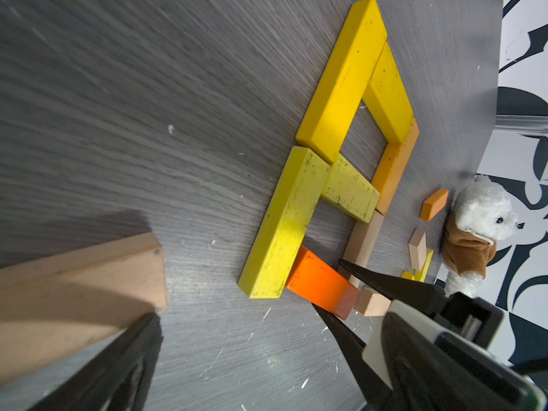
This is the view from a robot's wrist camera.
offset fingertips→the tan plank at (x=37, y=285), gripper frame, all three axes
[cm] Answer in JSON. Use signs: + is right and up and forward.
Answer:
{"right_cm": -6.7, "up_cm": 3.6, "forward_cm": -1.3}
